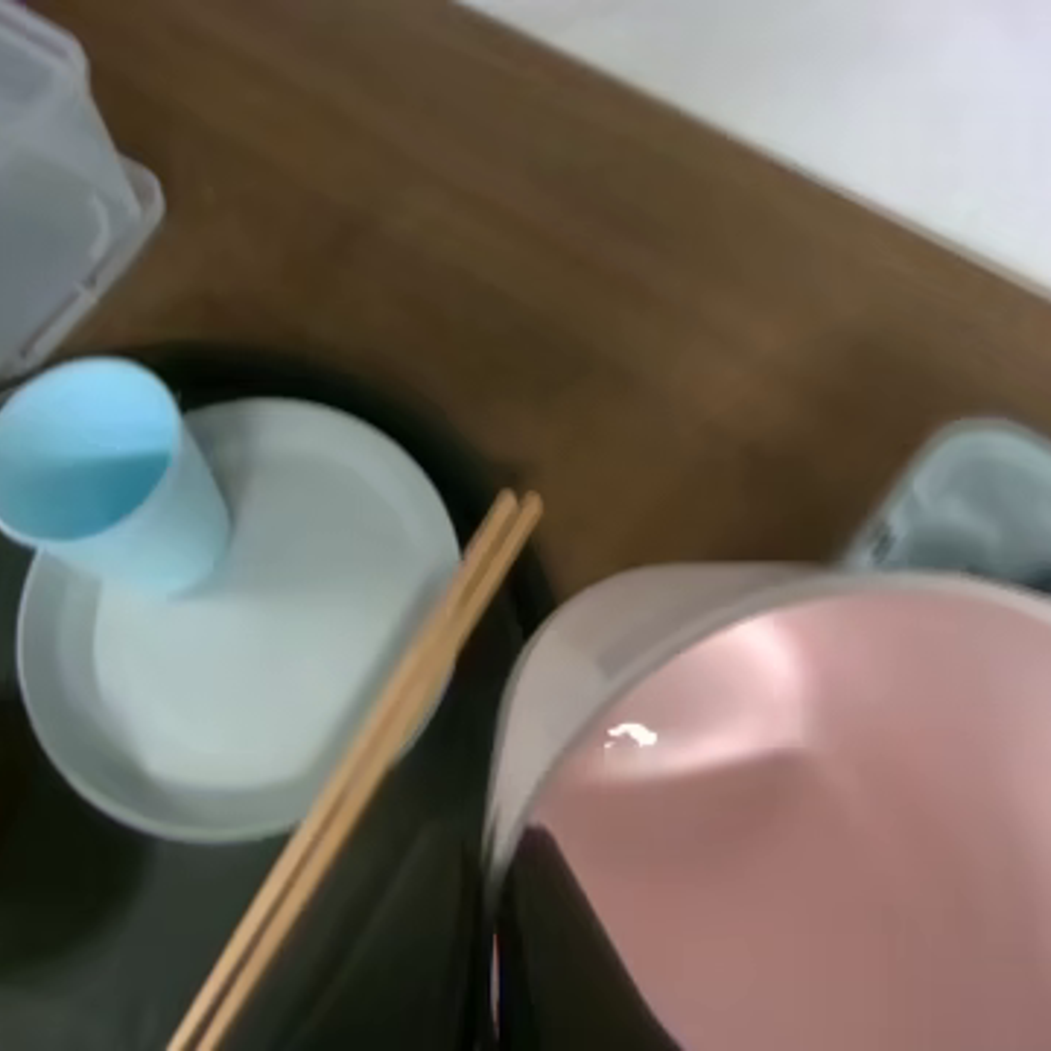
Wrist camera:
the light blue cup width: 2.8 inches
